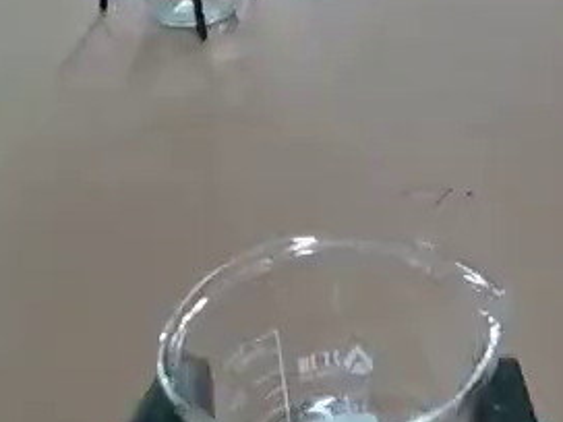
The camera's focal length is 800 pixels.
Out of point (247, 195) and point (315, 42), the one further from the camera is point (315, 42).
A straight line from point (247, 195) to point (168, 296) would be 0.070 m long.
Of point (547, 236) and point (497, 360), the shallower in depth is point (497, 360).
